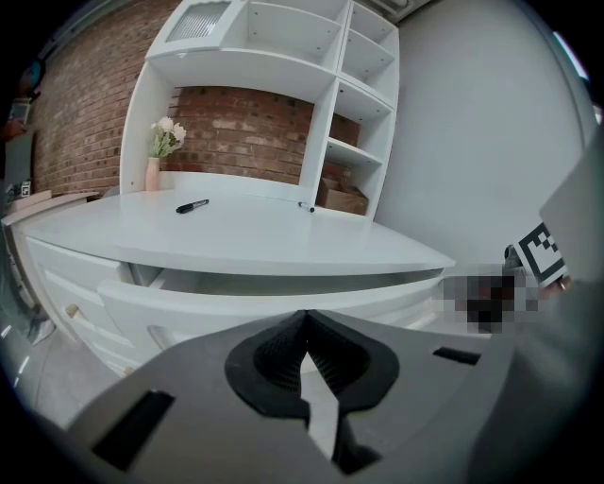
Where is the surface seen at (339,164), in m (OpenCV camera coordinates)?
(0.201, -0.426, 0.740)

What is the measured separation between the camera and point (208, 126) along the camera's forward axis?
19.64 inches

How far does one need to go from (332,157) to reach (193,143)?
0.681 meters

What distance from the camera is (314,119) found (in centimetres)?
50.4

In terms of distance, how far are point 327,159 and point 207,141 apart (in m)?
0.612

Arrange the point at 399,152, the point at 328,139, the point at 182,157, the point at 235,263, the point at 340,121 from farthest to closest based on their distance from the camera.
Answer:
the point at 399,152 > the point at 340,121 > the point at 182,157 > the point at 328,139 > the point at 235,263

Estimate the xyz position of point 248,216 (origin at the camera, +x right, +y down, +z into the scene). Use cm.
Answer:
(-10.1, -4.3, 25.1)

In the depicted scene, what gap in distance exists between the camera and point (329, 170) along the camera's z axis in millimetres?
752

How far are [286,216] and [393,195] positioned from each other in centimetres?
82.8

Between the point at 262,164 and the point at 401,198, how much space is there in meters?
0.815

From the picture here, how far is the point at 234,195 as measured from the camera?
537 mm

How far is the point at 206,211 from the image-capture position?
0.789 ft

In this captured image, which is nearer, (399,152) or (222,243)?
(222,243)

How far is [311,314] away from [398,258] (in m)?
0.171

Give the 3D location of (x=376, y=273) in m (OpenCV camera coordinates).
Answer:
(0.091, 0.042, 0.166)

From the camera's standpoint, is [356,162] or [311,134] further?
[356,162]

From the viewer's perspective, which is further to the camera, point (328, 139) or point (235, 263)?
point (328, 139)

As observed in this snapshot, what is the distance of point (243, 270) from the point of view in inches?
4.59

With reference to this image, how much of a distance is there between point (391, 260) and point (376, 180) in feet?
1.591

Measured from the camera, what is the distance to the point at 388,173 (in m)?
0.837

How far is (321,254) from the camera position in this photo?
156mm

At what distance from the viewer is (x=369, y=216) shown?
572 millimetres

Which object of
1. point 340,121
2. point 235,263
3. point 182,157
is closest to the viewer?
point 235,263
